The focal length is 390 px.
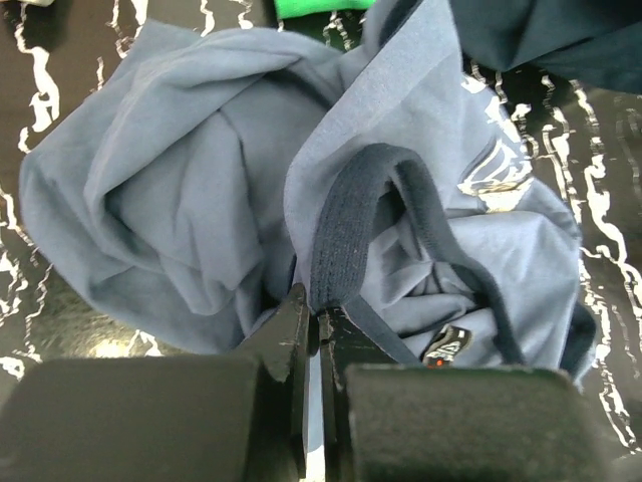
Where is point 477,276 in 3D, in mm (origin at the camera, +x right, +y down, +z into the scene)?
(99, 20, 247)

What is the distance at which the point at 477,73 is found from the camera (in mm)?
325

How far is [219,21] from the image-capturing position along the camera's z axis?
0.27m

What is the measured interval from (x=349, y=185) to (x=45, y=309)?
182mm

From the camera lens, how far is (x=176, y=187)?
0.17m

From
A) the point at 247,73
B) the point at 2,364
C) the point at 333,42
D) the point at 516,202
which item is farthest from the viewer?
the point at 333,42

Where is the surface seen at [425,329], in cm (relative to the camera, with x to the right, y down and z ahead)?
(6.5, 5.3, 24.5)

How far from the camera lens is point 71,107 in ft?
0.74

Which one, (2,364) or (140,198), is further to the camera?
(2,364)

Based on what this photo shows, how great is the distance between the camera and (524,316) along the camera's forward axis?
10.11 inches

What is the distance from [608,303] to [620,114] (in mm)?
187

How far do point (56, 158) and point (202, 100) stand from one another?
7.6 centimetres

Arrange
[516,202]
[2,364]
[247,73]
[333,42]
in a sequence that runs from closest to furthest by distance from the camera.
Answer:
1. [247,73]
2. [2,364]
3. [516,202]
4. [333,42]

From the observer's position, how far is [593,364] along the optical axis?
30.3cm

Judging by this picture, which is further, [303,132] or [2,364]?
[2,364]

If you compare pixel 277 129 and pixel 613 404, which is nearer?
pixel 277 129

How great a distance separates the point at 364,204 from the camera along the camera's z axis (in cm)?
12.0

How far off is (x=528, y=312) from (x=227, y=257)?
0.20m

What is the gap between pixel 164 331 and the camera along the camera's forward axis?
0.667 ft

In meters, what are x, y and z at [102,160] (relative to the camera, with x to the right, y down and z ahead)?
(-0.089, -0.034, 0.156)

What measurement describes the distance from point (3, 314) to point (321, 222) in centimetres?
18.7

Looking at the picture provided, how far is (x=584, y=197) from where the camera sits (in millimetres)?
335

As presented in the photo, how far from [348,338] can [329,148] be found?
0.07 metres
